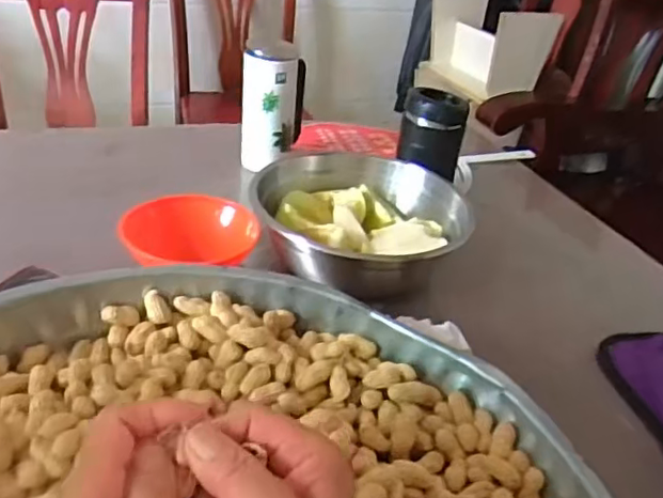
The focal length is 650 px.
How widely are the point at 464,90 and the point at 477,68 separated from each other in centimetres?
6.8

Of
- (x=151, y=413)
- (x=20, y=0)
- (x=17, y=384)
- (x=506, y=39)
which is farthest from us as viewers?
(x=506, y=39)

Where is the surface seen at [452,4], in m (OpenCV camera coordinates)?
(0.339, -0.685, 1.817)

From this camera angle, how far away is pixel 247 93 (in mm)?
828

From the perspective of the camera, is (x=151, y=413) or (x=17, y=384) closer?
(x=151, y=413)

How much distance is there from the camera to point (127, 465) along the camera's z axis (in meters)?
0.261

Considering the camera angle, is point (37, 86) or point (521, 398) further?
point (37, 86)

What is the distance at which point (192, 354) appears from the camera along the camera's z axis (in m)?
0.497

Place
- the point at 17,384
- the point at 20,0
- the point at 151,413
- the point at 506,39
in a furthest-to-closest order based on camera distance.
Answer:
the point at 506,39 > the point at 20,0 > the point at 17,384 > the point at 151,413

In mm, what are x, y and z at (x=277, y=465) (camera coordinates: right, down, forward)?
(-23, 92, 276)

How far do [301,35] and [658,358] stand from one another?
1424 millimetres

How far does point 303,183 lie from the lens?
68.5 cm

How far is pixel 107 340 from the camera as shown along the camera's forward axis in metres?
0.493

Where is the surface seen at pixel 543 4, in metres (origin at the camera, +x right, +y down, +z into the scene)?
(0.617, -0.708, 1.879)

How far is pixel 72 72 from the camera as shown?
4.521ft

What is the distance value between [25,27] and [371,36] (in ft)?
3.192

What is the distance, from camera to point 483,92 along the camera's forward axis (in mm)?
1644

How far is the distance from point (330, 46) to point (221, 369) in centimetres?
144.4

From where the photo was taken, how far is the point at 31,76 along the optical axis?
1361 mm

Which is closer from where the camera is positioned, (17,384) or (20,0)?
(17,384)

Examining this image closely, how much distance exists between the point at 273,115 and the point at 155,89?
1035mm

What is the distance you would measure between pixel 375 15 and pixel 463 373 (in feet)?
5.305

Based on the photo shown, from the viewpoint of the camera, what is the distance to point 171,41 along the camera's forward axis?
1699 millimetres
